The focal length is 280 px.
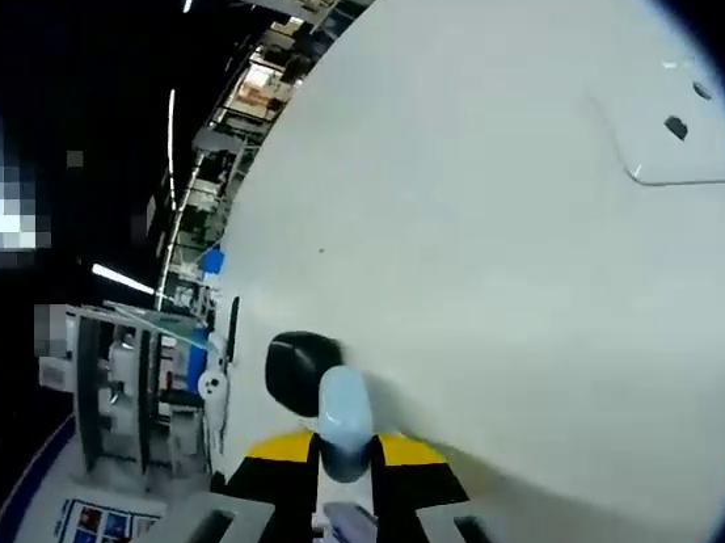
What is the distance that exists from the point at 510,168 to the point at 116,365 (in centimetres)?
238.8

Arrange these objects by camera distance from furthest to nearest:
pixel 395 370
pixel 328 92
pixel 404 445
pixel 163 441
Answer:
pixel 163 441, pixel 328 92, pixel 395 370, pixel 404 445

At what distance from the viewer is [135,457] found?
1.53 metres

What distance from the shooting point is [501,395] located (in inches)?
3.21

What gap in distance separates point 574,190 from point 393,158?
0.399 ft

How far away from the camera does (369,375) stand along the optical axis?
14.2 cm

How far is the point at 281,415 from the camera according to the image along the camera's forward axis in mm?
224

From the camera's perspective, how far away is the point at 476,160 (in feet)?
0.38

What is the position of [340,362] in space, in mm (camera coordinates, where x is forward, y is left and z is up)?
(162, 14, -56)

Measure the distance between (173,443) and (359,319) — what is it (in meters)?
2.29

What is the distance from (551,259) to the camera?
8.0 cm

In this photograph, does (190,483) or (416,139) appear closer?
(416,139)

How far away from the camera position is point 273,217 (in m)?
0.41

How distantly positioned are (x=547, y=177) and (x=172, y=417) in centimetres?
243.8

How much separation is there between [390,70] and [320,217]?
0.16 metres

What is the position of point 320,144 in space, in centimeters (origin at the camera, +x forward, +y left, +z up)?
(30.9, 4.9, 15.5)

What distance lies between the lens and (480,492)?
7.1 centimetres

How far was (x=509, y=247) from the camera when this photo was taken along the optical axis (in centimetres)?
9.5

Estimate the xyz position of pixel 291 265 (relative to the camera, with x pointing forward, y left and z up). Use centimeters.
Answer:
(27.9, 7.3, 0.7)

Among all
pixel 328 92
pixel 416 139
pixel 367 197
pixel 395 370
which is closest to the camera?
pixel 395 370

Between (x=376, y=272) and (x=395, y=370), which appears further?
(x=376, y=272)

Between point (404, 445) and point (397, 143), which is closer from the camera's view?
point (404, 445)

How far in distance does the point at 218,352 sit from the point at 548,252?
576 mm
